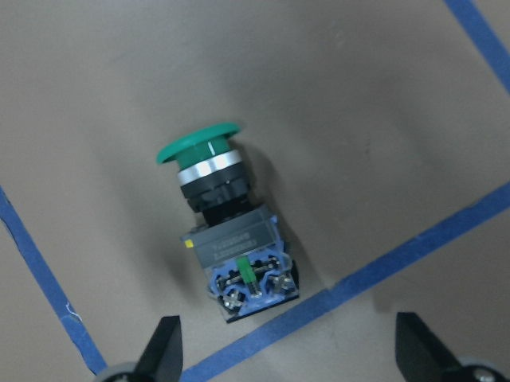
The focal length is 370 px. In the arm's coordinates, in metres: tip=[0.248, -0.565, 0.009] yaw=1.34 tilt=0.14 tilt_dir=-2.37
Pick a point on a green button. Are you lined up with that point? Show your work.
Green button: pixel (227, 239)
Where the gripper would land: (287, 309)
Offset right in the picture ≈ -0.024 m
Offset up in the picture ≈ 0.037 m
Picture right, in the arm's axes = (cos(yaw), sin(yaw)) = (cos(1.34), sin(1.34)) = (0.229, 0.973)
Picture up, in the arm's axes = (-sin(yaw), cos(yaw)) = (-0.973, 0.229)
Move = offset right × picture right + offset up × picture up = -0.024 × (0.229, 0.973) + 0.037 × (-0.973, 0.229) = (-0.041, -0.015) m
Target = tip + move = (0.248, -0.565) + (-0.041, -0.015) = (0.207, -0.580) m
Distance to move = √((-0.041)² + (-0.015)²) = 0.044 m
Lined up (within 0.02 m)? 0.044 ≥ 0.02, so no
